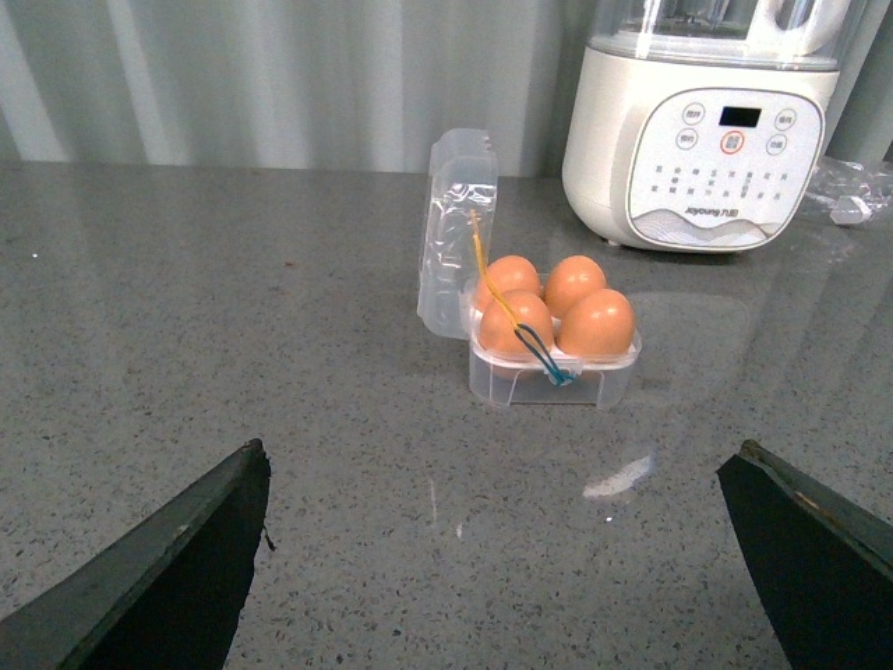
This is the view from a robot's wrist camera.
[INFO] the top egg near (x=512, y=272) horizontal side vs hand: right
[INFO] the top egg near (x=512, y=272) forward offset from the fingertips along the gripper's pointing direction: 9.4 inches
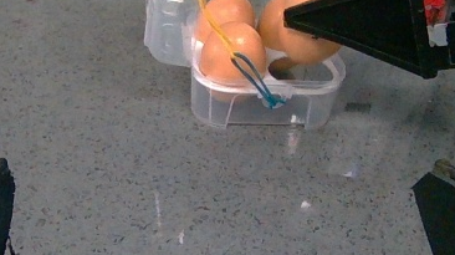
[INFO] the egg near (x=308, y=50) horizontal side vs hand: right
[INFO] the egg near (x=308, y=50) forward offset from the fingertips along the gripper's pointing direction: 7.5 inches
